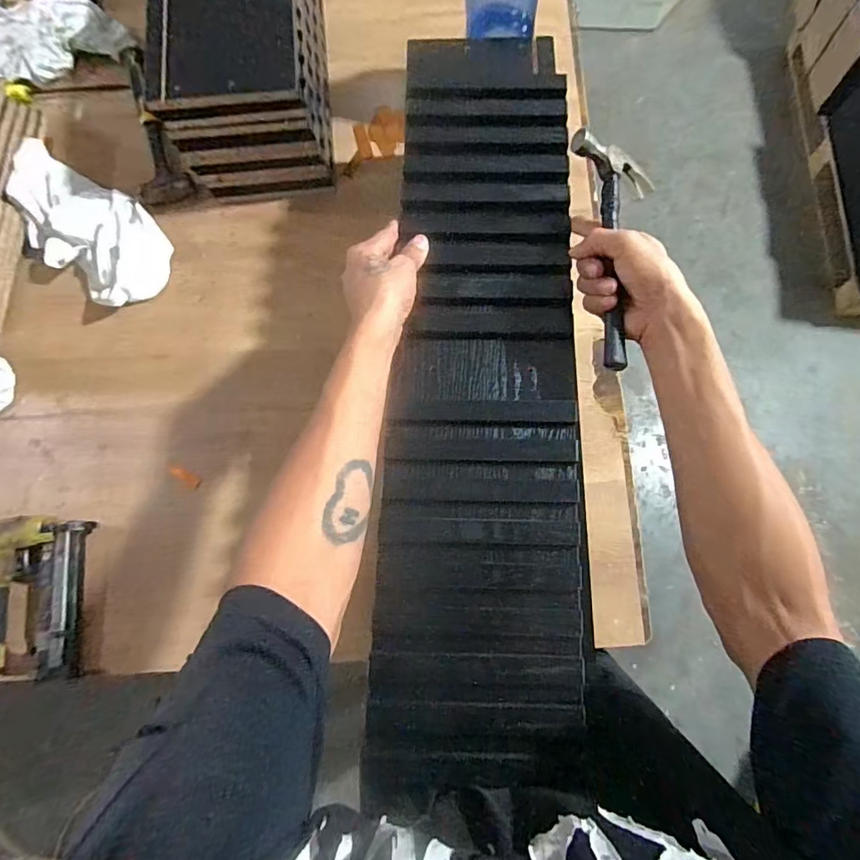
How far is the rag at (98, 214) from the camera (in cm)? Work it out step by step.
Endpoints: (12, 161), (167, 285)
Real size ~ 28.2 cm
Size in pixels = sqrt((167 - 12)**2 + (285 - 161)**2) = 198 px
Focal length ~ 490 px
Distance from the camera = focal length * real size / size in pixels = 490 * 28.2 / 198 = 69.8 cm
